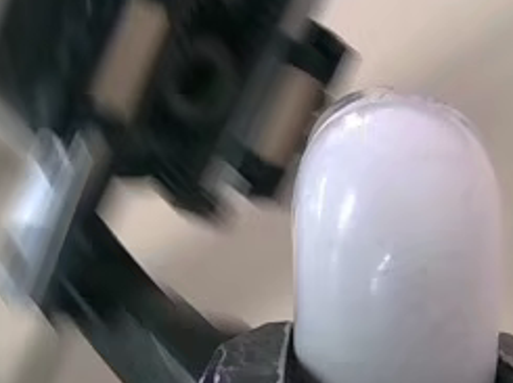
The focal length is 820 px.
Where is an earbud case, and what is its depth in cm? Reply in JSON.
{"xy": [396, 327], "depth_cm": 7.5}
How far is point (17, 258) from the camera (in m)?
0.15
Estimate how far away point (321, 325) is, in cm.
7.8
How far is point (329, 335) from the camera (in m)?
0.08
